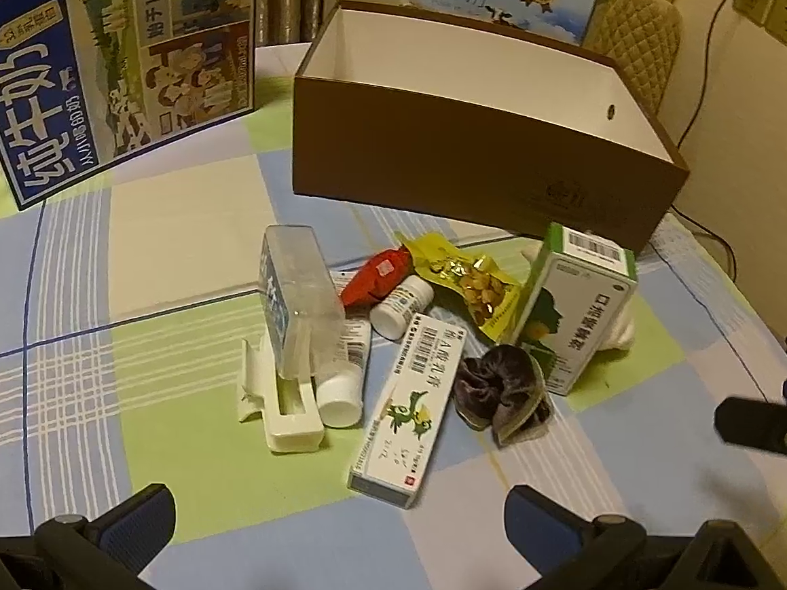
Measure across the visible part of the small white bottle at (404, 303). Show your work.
Physical size ≈ 5.1 cm
Opposite edges: (379, 333), (424, 280)
Size in pixels = sqrt((424 - 379)^2 + (333 - 280)^2) = 70 px
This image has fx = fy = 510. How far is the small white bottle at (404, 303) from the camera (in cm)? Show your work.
Distance from the camera = focal length * physical size / size in pixels = 510 * 5.1 / 70 = 37.2 cm
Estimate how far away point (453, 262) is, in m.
0.375
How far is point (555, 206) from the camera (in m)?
0.400
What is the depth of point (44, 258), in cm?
37.9
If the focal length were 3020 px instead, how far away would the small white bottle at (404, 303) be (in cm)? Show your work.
Distance from the camera = focal length * physical size / size in pixels = 3020 * 5.1 / 70 = 220.0 cm
